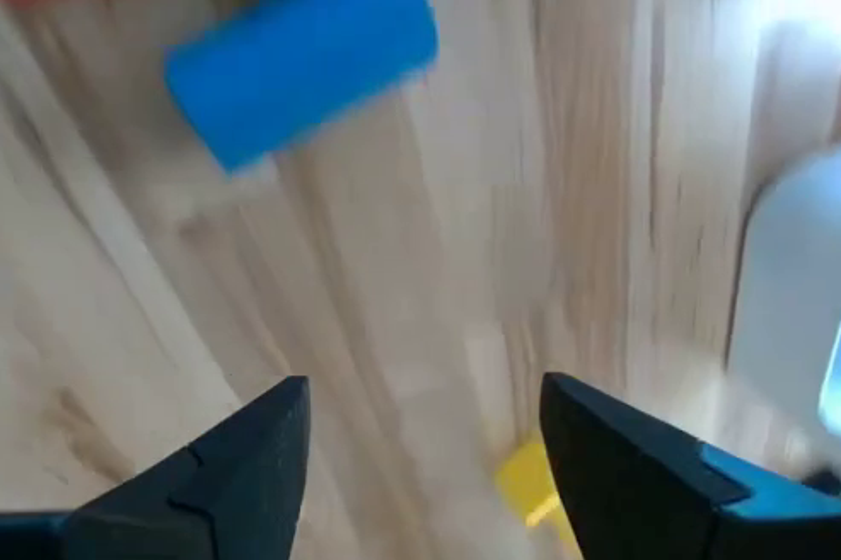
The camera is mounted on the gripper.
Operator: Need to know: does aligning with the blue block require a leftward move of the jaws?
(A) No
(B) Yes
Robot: B
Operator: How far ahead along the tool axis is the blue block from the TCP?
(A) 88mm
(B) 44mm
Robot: B
